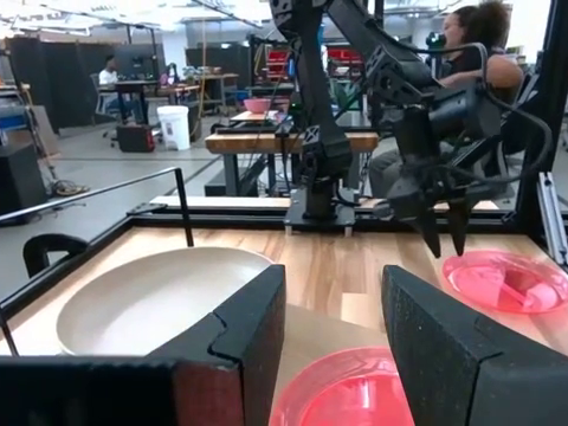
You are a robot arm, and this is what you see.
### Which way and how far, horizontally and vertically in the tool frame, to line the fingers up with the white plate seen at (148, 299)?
Left: 17.3 cm / down: 16.1 cm

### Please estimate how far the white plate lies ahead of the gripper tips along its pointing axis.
About 24.6 cm

